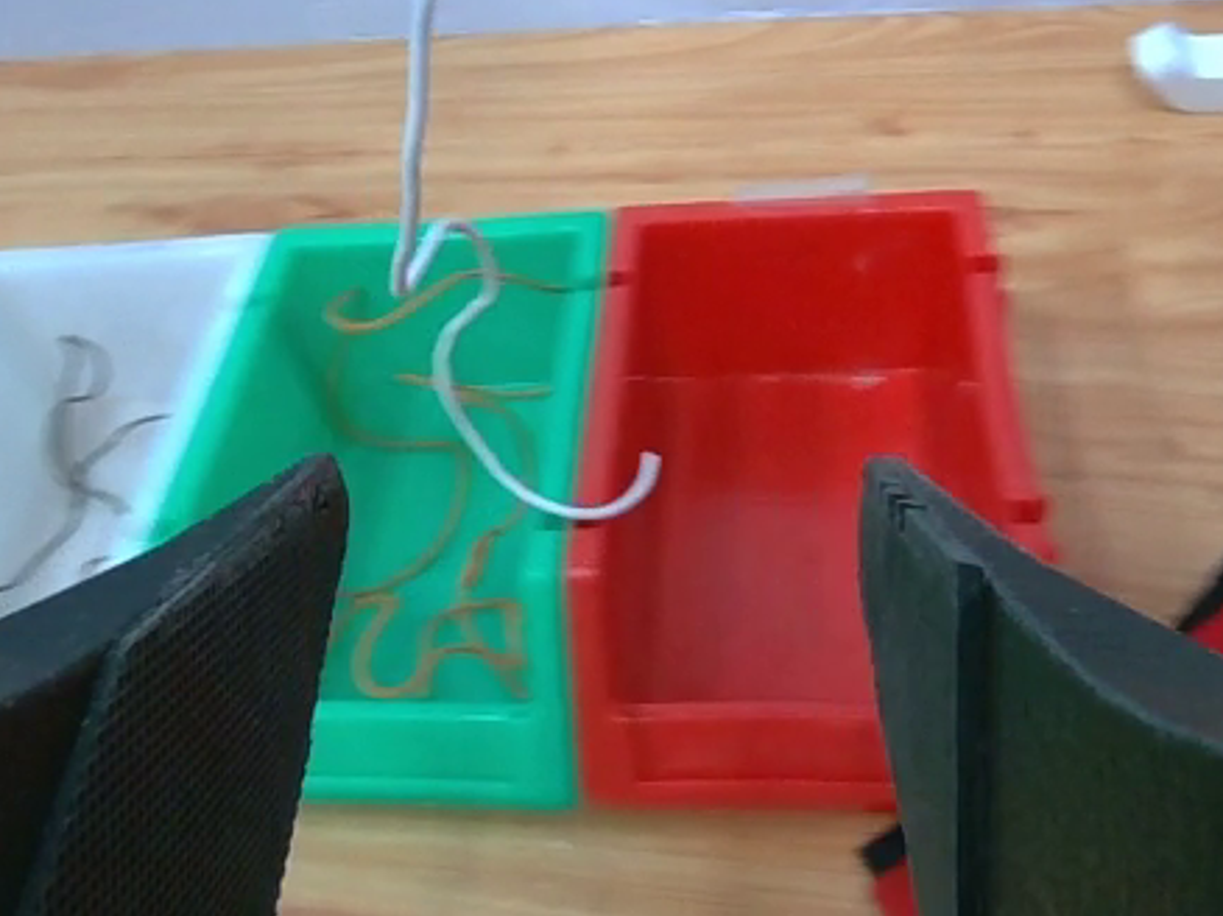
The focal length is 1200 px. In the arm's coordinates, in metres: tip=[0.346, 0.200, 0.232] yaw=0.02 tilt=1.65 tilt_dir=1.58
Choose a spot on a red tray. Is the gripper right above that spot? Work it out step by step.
Red tray: at (805, 314)
Where the gripper would land: below the picture
Error right in the picture ≈ 0.029 m
Error up in the picture ≈ 0.206 m
Picture right, in the arm's axes = (cos(yaw), sin(yaw)) = (cos(0.02), sin(0.02)) = (1.000, 0.020)
Picture up, in the arm's axes = (-sin(yaw), cos(yaw)) = (-0.020, 1.000)
Move = error right · picture right + error up · picture up = 0.029 · (1.000, 0.020) + 0.206 · (-0.020, 1.000) = (0.025, 0.207) m
Goal = tip + move = (0.346, 0.200) + (0.025, 0.207) = (0.371, 0.407) m
Length of the move = √(0.025² + 0.207²) = 0.209 m
Lined up (within 0.02 m)? 0.209 ≥ 0.02, so no
